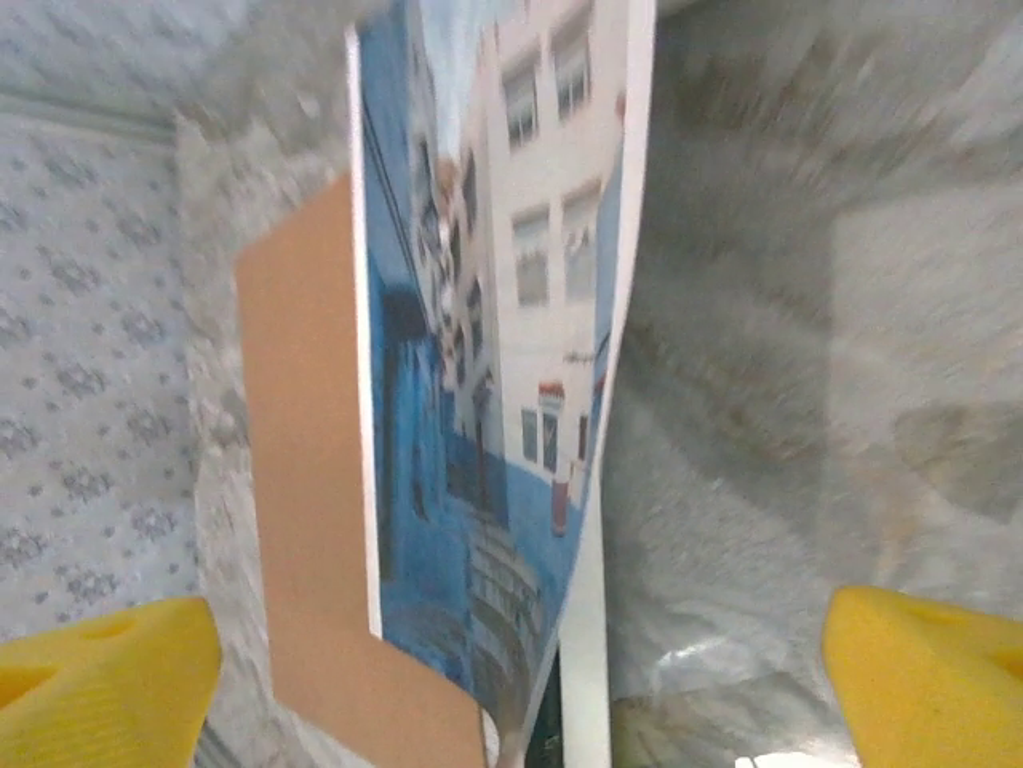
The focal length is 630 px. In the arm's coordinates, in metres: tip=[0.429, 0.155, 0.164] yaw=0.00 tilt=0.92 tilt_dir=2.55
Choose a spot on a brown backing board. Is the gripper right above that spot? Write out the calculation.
Brown backing board: pixel (381, 703)
Spot straight below the gripper: (869, 496)
Error right in the image ≈ -0.308 m
Error up in the image ≈ -0.172 m
Image right, in the arm's axes = (cos(yaw), sin(yaw)) = (cos(0.00), sin(0.00)) = (1.000, 0.000)
Image up, in the arm's axes = (-sin(yaw), cos(yaw)) = (0.000, 1.000)
Move = error right × image right + error up × image up = -0.308 × (1.000, 0.000) + (-0.172) × (0.000, 1.000) = (-0.308, -0.172) m
Target = tip + move = (0.429, 0.155) + (-0.308, -0.172) = (0.121, -0.017) m
Distance to move = √((-0.308)² + (-0.172)²) = 0.353 m
Lined up (within 0.02 m)? 0.353 ≥ 0.02, so no
